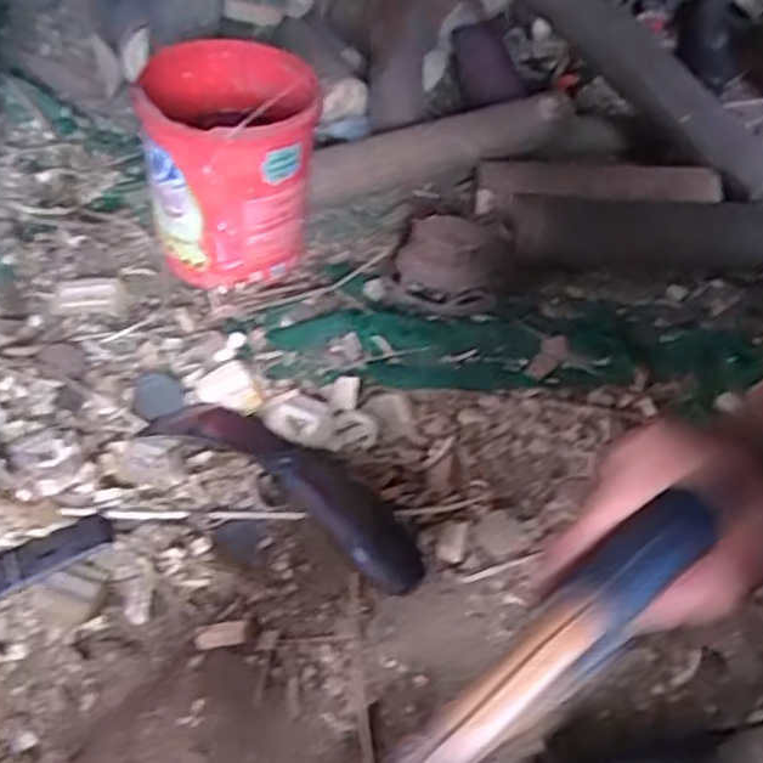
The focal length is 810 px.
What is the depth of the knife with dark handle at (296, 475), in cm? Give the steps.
Endpoints: (164, 415), (422, 579)
Real size ≈ 21.4 cm
Size in the image = √((422 - 164)² + (579 - 415)²) = 306 px
Distance from the camera = focal length × real size / size in the image = 810 × 21.4 / 306 = 56.6 cm
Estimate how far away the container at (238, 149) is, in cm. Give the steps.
Endpoints: (225, 39), (225, 287)
Real size ≈ 20.8 cm
Size in the image = 287 - 39 = 248 px
Distance from the camera = focal length × real size / size in the image = 810 × 20.8 / 248 = 67.9 cm
